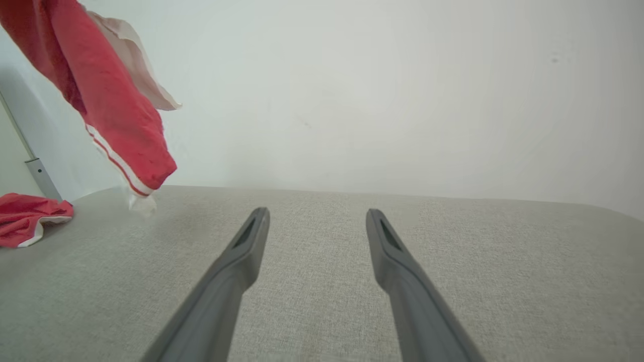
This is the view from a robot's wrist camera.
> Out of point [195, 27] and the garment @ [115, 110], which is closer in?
the garment @ [115, 110]
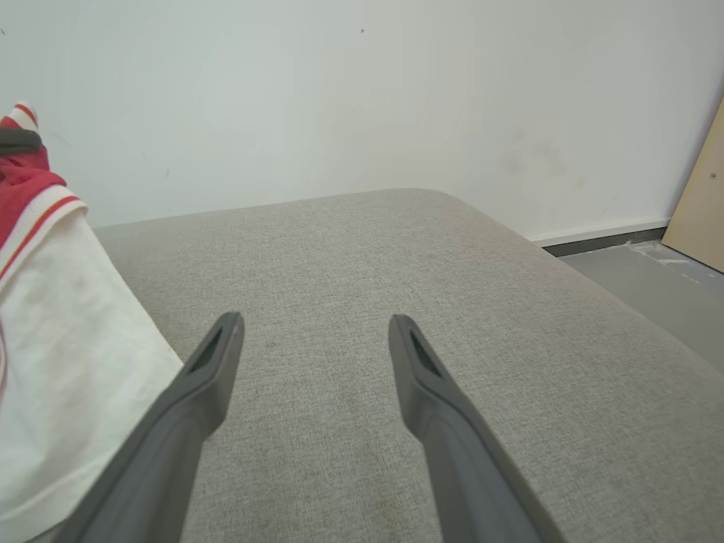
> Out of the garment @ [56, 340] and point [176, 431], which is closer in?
point [176, 431]
